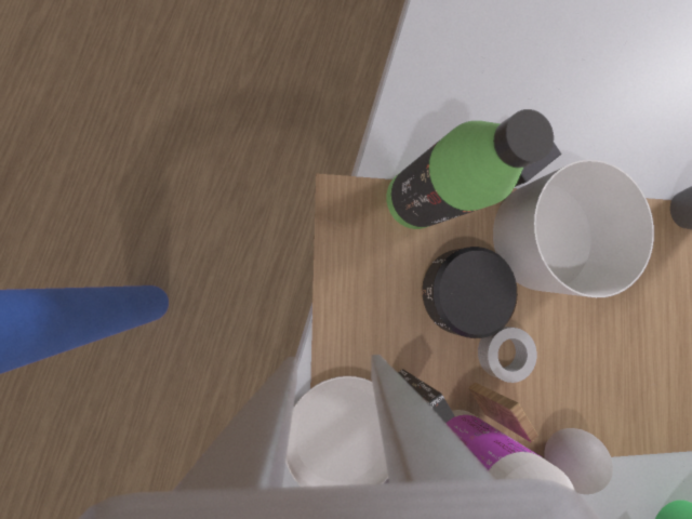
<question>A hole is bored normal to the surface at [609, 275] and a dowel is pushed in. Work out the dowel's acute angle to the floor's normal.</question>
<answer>Roughly 87 degrees</answer>
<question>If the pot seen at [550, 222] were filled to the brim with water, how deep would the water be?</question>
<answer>Roughly 6.6 cm</answer>
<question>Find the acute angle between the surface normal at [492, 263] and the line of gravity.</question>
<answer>Roughly 0 degrees</answer>
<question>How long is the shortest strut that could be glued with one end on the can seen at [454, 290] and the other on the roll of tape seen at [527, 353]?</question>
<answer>Roughly 0.6 cm</answer>
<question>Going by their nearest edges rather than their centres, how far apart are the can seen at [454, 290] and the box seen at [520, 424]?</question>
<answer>Roughly 4.8 cm</answer>
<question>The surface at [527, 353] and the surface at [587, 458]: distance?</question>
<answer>Roughly 10.1 cm</answer>
